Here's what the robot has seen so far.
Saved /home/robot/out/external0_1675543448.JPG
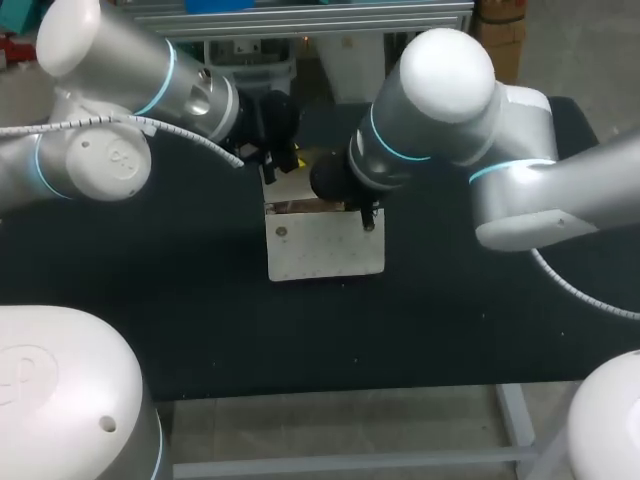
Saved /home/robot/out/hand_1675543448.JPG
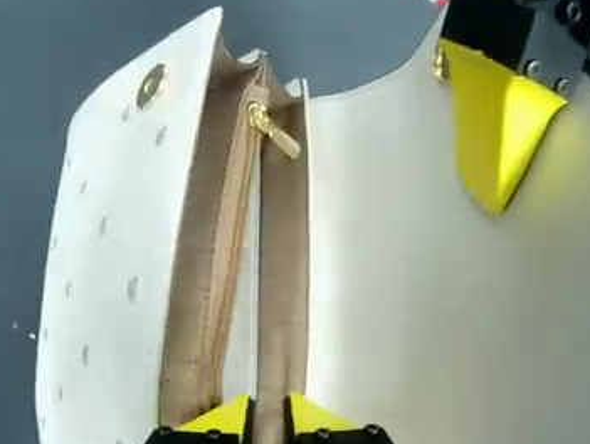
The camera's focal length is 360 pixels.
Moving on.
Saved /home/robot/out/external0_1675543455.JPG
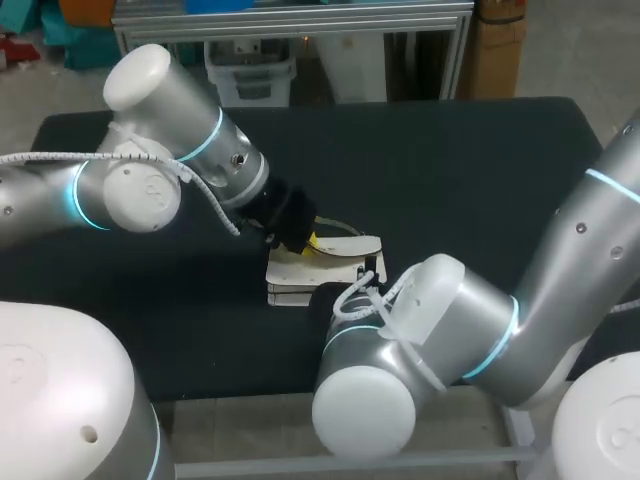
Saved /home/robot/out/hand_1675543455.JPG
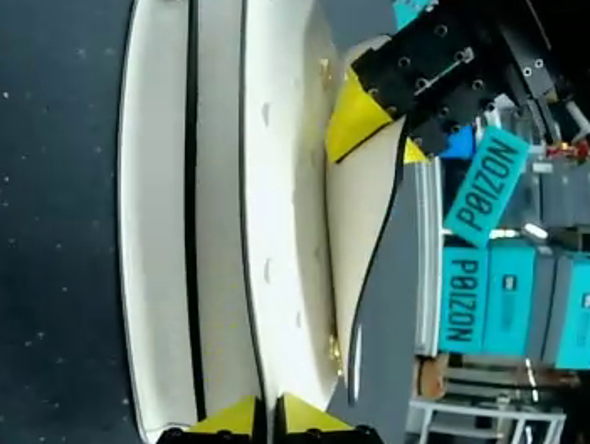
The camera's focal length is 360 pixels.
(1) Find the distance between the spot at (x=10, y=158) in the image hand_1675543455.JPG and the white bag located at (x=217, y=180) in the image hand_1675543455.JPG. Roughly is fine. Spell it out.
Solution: seven centimetres
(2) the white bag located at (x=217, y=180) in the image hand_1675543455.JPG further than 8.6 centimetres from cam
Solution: yes
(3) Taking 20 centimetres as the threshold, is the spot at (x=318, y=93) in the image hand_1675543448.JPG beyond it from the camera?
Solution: yes
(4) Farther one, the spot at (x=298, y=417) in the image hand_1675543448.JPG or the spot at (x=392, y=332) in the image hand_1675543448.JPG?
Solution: the spot at (x=392, y=332) in the image hand_1675543448.JPG
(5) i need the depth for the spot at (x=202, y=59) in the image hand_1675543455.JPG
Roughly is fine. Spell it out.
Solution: thirteen centimetres
